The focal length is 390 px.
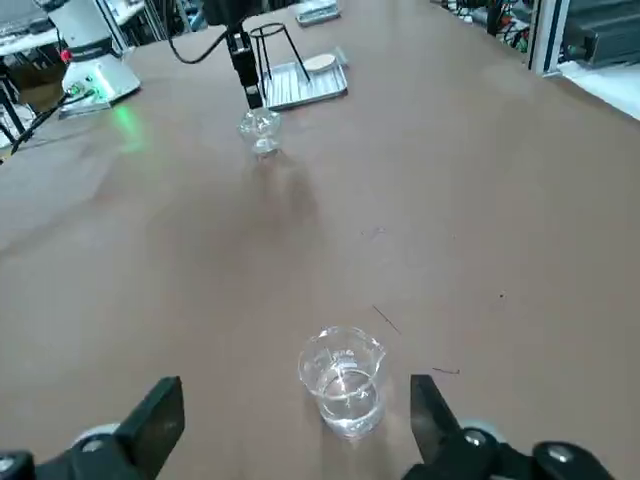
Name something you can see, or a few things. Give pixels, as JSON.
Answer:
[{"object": "beaker", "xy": [345, 381]}]

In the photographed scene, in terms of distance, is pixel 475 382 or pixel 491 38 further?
pixel 491 38

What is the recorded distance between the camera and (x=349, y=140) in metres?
0.657

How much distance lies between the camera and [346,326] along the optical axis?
381 millimetres

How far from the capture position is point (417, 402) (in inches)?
5.01

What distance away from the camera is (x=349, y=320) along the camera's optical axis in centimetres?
38.5

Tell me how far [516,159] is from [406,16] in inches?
33.55

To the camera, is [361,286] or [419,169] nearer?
[361,286]

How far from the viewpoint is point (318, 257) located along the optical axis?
18.19 inches

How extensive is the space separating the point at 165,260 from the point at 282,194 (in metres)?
0.188

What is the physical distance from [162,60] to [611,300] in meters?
1.499

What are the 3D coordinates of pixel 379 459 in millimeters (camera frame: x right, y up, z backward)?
(43, -163, -287)

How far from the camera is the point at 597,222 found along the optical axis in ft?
1.366

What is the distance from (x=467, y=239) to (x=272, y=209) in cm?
26.5

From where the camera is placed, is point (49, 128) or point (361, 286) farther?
point (49, 128)

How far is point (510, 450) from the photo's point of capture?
98mm

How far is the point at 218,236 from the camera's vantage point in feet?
1.742

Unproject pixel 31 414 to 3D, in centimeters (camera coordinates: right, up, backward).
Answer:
(-28.3, -16.9, -37.6)
